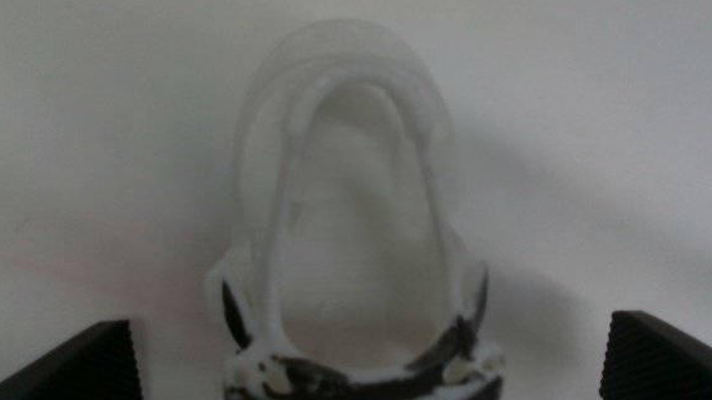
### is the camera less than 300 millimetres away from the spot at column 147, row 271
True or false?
true

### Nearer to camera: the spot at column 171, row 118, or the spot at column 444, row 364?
the spot at column 444, row 364

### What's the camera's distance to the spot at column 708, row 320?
around 134 millimetres

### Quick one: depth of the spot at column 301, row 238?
around 124 millimetres

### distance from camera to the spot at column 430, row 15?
around 124 millimetres

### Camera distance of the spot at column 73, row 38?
around 119 millimetres

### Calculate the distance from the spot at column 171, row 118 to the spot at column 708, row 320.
around 131 millimetres

